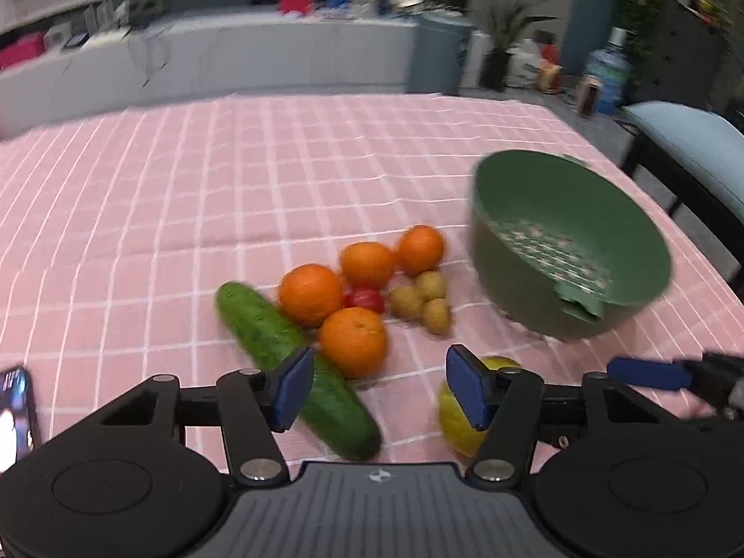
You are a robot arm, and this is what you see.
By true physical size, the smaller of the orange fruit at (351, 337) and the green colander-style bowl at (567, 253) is the orange fruit.
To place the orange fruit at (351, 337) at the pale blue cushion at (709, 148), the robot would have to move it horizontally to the right in the image.
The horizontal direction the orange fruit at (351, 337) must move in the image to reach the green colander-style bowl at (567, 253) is right.
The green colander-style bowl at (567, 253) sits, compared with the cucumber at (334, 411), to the right in the photo.
